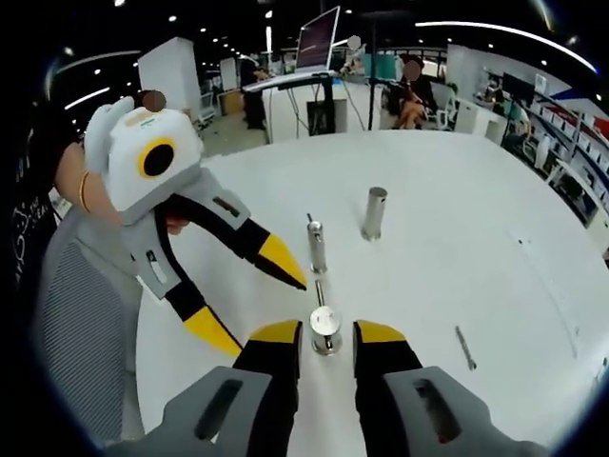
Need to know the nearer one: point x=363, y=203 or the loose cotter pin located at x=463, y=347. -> I'd say the loose cotter pin located at x=463, y=347.
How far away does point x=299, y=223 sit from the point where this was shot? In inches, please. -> Maybe 10.5 inches.
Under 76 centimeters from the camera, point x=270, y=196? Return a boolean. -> True
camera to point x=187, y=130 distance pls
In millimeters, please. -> Roughly 95 millimeters.
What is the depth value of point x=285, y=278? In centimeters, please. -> Somewhere near 14.7 centimeters.
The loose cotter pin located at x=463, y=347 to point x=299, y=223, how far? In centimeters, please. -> Around 24.7 centimeters.
